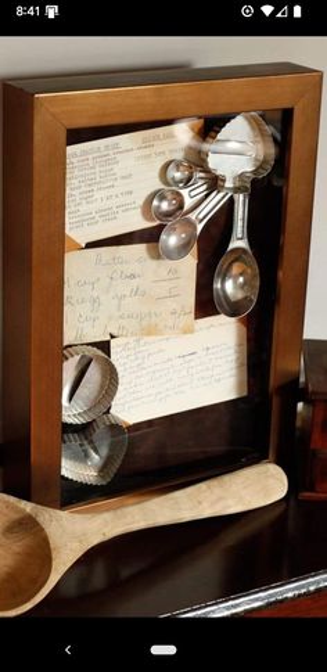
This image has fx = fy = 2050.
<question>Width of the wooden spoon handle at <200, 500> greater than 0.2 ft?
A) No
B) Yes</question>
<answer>A</answer>
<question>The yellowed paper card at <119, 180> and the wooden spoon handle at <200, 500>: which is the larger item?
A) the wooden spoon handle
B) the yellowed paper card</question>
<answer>A</answer>
